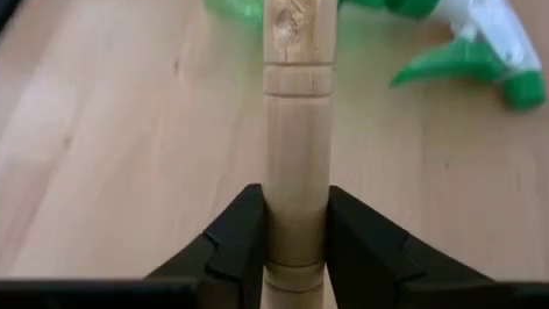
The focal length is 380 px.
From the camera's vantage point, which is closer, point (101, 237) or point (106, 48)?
point (101, 237)

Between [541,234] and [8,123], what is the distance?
0.28 meters

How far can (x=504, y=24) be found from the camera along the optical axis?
0.594 ft

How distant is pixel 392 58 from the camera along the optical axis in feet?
0.67

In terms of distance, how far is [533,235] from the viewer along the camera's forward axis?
0.522 ft

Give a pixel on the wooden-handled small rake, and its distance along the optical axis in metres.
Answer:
[297, 106], 0.086 metres

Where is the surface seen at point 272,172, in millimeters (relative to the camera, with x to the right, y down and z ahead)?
(-1, 4, 91)

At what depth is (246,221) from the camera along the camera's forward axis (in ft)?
0.27

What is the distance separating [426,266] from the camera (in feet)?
0.21

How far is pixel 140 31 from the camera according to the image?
23.9 centimetres

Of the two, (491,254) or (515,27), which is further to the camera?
(515,27)

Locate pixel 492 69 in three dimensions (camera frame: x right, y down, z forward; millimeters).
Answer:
(101, -40, 176)

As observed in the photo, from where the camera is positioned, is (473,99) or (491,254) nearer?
(491,254)

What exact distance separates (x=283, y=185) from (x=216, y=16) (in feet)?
0.58

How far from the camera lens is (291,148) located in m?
0.09

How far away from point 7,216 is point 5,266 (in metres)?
0.03

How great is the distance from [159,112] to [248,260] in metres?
0.16

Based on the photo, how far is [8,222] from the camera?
0.19m
